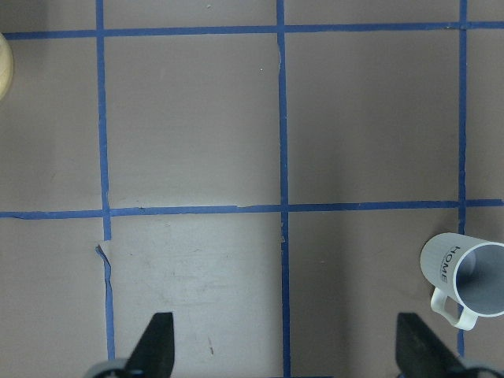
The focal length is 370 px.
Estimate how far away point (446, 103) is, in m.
0.487
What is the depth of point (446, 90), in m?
0.486
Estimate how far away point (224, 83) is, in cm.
48.4
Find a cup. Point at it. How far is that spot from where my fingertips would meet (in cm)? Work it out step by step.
Where the fingertips would meet: pixel (282, 321), depth ≈ 16.0 cm
Cup: pixel (478, 281), depth ≈ 46.6 cm
Ahead = object depth - fingertip depth = 46.6 - 16.0 = 30.6 cm
Right of the fingertips ≈ 27.4 cm
Down from the fingertips ≈ 5.9 cm
Total distance = sqrt(ahead^2 + right^2 + down^2) = sqrt(30.6^2 + 27.4^2 + 5.9^2) = 41.5 cm
